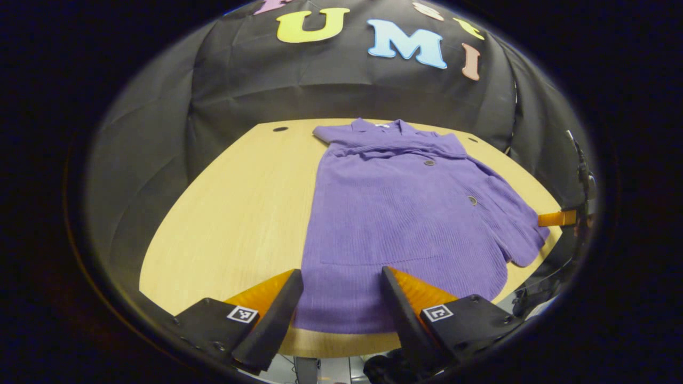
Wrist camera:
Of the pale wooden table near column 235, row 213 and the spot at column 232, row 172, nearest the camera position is the pale wooden table near column 235, row 213.
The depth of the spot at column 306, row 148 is 16.5in.
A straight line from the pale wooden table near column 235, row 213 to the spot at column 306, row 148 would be 10.6in long.
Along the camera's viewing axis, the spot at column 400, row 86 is 23.7in out.
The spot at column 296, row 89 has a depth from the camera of 24.0in.
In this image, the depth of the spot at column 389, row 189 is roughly 10.7in.
